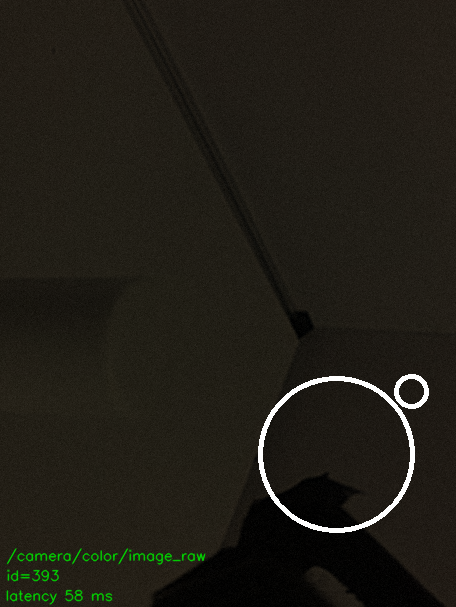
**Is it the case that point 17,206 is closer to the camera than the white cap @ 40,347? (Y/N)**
N

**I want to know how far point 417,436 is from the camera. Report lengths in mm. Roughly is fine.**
roughly 744 mm

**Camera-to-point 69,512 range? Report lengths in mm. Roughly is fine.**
roughly 517 mm

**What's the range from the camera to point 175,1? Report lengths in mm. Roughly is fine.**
roughly 588 mm

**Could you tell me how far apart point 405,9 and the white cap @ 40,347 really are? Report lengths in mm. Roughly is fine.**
roughly 539 mm

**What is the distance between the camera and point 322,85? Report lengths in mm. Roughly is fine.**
roughly 611 mm

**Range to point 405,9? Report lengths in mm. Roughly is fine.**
roughly 525 mm

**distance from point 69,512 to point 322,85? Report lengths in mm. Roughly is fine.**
roughly 421 mm

